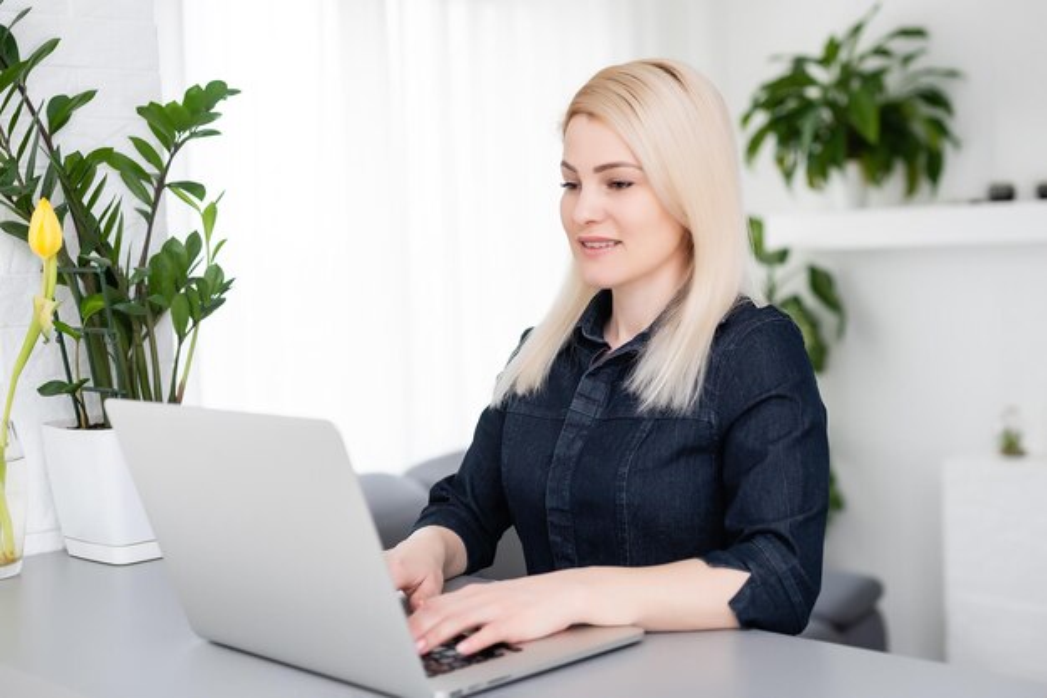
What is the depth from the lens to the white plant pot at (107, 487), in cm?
199.3
